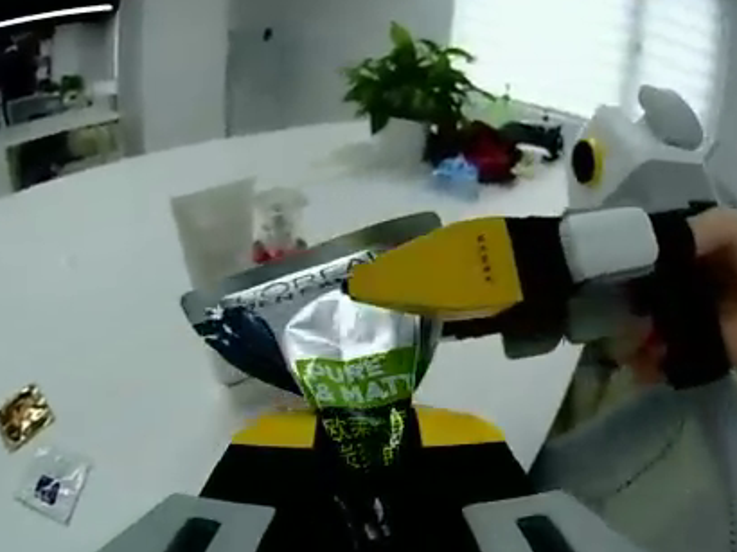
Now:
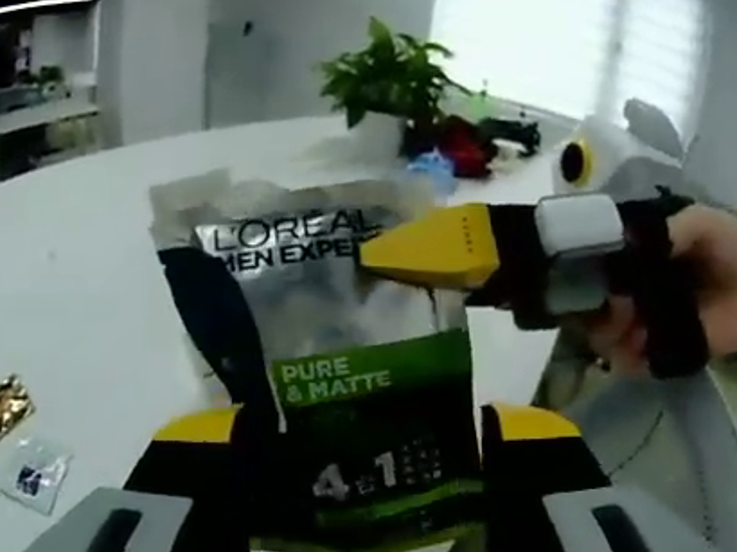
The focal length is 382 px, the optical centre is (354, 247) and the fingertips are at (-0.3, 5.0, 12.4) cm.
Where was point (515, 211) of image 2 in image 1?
[536, 224]
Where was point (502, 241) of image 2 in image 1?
[522, 262]
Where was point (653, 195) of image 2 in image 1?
[683, 206]
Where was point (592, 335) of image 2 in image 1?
[612, 344]
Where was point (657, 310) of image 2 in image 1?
[676, 320]
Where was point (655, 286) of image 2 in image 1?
[676, 295]
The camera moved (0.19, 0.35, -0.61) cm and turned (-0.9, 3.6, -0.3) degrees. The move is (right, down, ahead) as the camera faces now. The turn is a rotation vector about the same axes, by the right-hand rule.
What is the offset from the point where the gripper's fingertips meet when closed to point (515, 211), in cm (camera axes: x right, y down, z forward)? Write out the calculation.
Match in image 1: (536, 224)
Lens distortion: too large to triangulate
Estimated depth ≈ 13.4 cm
Right of the camera ≈ 6.0 cm
Down from the camera ≈ -1.3 cm
From the fingertips = (right, down, depth) - fingertips = (6.0, -1.3, 13.4) - (-0.3, 5.0, 12.4) = (6.3, -6.3, 1.0) cm
Would the fingertips close on that exact spot? no
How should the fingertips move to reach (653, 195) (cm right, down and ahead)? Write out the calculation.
Match in image 1: (683, 206)
Lens distortion: too large to triangulate
Estimated depth ≈ 13.8 cm
Right of the camera ≈ 14.1 cm
Down from the camera ≈ -2.5 cm
From the fingertips = (right, down, depth) - fingertips = (14.1, -2.5, 13.8) - (-0.3, 5.0, 12.4) = (14.4, -7.5, 1.4) cm
Would the fingertips close on that exact spot? no
